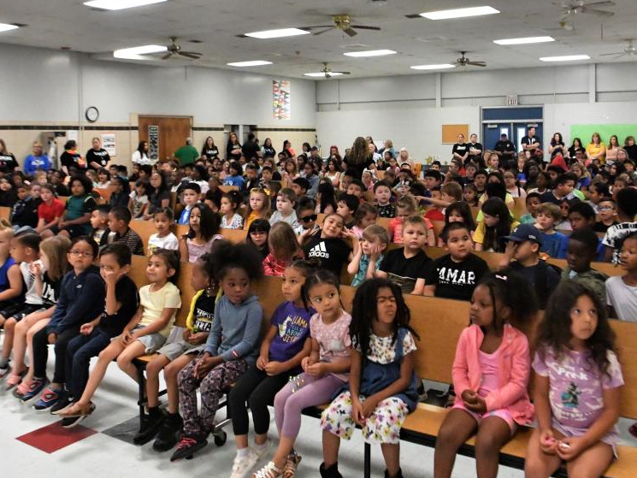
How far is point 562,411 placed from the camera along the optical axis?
2.47 m

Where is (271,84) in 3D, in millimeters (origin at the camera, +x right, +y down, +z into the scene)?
(-1348, -4426, 19012)

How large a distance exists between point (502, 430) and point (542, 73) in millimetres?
16671

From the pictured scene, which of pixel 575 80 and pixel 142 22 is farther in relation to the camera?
pixel 575 80

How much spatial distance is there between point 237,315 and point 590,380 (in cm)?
172

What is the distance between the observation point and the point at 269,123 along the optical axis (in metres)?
19.1

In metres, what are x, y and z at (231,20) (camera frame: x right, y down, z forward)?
(-1.34, -3.36, 10.20)

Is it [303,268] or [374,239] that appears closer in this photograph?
[303,268]

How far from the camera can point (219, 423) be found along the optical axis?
3645mm

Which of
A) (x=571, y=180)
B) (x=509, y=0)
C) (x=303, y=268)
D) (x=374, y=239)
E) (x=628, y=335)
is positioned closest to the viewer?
(x=628, y=335)

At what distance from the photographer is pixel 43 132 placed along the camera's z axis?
13.3 m

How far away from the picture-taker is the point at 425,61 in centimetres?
1603

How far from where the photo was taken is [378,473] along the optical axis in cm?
312

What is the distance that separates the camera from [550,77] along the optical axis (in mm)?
17456

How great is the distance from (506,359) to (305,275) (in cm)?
105

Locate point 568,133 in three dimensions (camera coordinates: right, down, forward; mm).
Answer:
(6438, -2714, 17301)

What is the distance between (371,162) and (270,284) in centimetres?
674

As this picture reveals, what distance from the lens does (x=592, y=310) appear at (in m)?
2.43

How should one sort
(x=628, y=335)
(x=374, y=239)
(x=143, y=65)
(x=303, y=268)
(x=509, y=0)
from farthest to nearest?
(x=143, y=65) → (x=509, y=0) → (x=374, y=239) → (x=303, y=268) → (x=628, y=335)

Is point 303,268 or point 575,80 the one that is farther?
point 575,80

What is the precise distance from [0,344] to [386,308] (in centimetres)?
356

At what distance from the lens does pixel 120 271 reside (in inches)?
153

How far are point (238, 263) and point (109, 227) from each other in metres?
2.34
